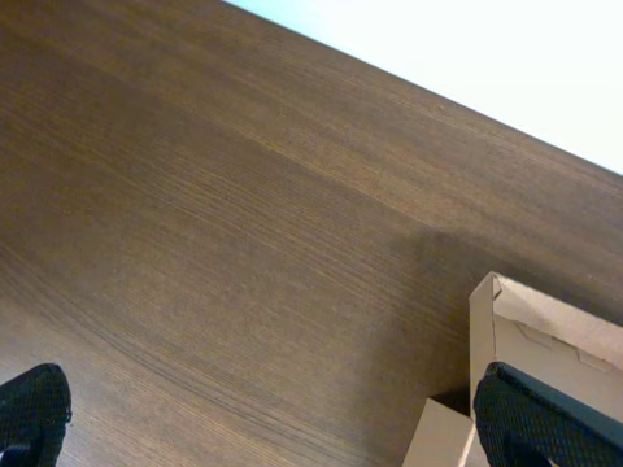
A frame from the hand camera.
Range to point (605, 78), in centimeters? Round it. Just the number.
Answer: 39
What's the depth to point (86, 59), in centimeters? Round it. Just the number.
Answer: 48
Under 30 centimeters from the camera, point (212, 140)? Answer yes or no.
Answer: No.
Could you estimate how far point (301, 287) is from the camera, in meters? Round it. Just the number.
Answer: 0.45
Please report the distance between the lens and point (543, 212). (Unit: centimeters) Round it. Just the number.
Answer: 48
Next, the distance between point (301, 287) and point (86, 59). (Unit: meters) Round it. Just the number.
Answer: 0.37
